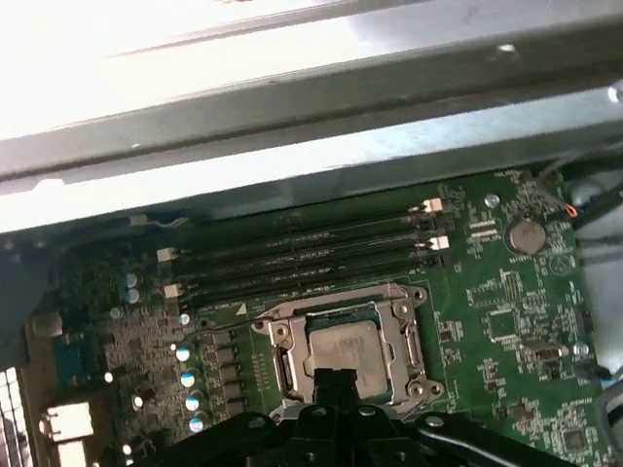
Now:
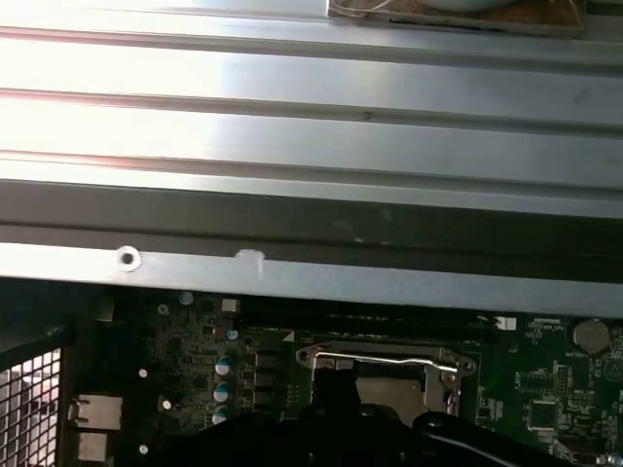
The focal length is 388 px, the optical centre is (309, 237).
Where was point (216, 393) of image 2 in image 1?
[182, 379]
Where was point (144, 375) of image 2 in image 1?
[110, 379]
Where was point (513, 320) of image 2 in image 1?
[444, 238]
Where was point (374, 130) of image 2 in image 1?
hidden
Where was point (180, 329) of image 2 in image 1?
[137, 328]
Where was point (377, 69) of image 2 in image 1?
[268, 38]
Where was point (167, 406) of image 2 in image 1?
[140, 402]
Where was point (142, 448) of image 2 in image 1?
[125, 448]
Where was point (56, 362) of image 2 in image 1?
[14, 383]
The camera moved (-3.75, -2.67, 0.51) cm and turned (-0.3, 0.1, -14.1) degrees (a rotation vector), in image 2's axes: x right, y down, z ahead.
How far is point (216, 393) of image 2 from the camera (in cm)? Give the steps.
Same point in image 1: (182, 379)
Lens distortion: small
Without the rotation = (182, 379) rotated by (0.3, -0.1, 14.1) degrees = (151, 342)
Disparity in x = 151 − 216 = -65 px
Pixels from centre = 151 − 309 = -158 px
Depth = (focal length × move right − pixels from centre × move ahead) / disparity = (388 × (-3.75) − (-158) × 0.51) / (-65) = (-1455 − (-80.58)) / (-65) = -1374.42 / (-65) = 21.1 cm
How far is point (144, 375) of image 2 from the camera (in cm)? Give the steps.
Same point in image 1: (110, 379)
Lens distortion: small
Without the rotation = (110, 379) rotated by (0.3, -0.1, 14.1) degrees = (81, 324)
Disparity in x = 81 − 144 = -63 px
Pixels from centre = 81 − 309 = -228 px
Depth = (focal length × move right − pixels from centre × move ahead) / disparity = (388 × (-3.75) − (-228) × 0.51) / (-63) = (-1455 − (-116.28)) / (-63) = -1338.72 / (-63) = 21.2 cm
